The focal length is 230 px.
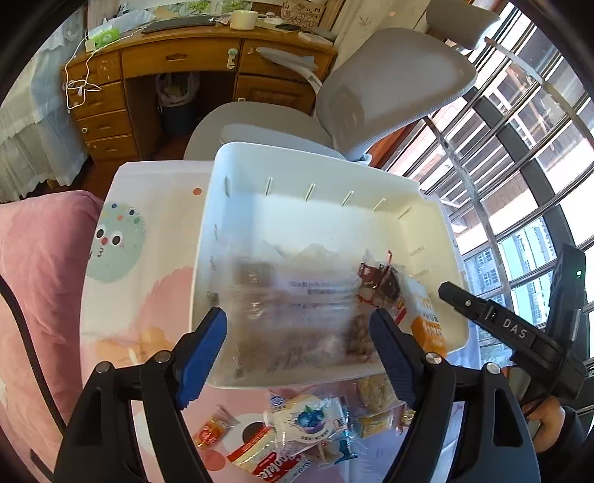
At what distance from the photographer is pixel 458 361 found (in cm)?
30.1

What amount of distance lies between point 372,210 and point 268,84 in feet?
2.40

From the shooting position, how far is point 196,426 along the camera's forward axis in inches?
7.19

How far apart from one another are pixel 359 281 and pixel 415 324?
0.10 meters

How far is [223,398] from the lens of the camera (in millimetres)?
207

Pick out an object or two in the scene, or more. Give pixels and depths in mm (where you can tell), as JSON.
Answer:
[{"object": "white bin", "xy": [282, 164], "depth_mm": 269}, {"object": "clear bag", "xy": [293, 301]}]

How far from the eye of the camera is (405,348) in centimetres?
7.5

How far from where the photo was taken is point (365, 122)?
46.2 centimetres

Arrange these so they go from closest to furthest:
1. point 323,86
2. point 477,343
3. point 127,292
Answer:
1. point 127,292
2. point 477,343
3. point 323,86

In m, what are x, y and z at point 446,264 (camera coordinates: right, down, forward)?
(0.215, 0.018, 0.276)

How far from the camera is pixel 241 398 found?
212mm

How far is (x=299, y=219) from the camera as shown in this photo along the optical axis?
0.32 m

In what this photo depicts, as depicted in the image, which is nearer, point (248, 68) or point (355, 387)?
point (355, 387)

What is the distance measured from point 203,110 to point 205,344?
1435mm

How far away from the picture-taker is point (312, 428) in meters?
0.18

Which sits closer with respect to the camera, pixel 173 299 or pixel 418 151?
pixel 173 299

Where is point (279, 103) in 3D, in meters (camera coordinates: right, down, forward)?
(-0.066, -0.625, 0.823)

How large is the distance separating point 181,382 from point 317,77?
0.94 meters
